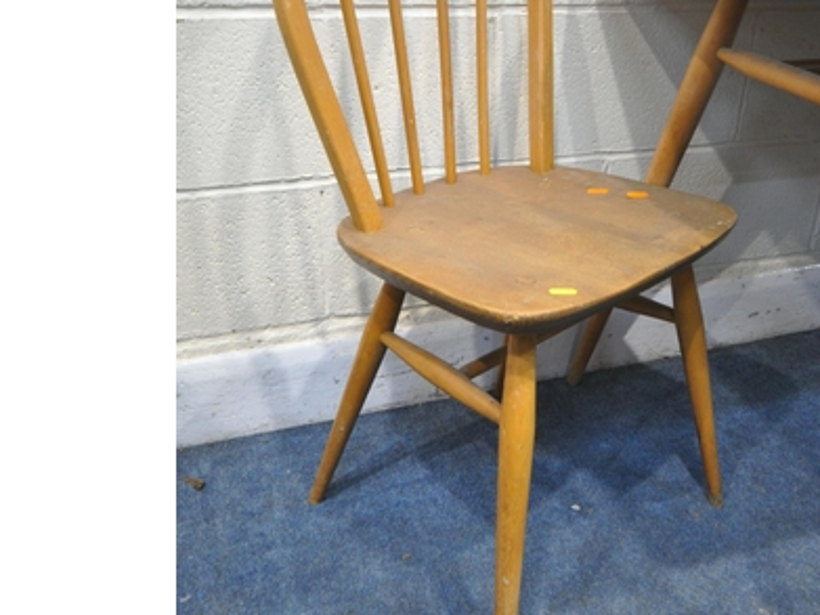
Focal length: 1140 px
what length is the chair seat at [535, 244]
Give it in centimeters. Roughly is fine. -> 37 centimeters
what depth is the chair seat at [535, 244] at
Give it in centimeters. Roughly is fine. -> 111 centimeters
In this picture, how far from the camera is the light elm wood table in centimeters? Roughly is fine. -> 118 centimeters
Any idea how far the chair seat at [535, 244] is from the light elm wood table at [806, 80] in centimeters? Roughly is fine. -> 34 centimeters
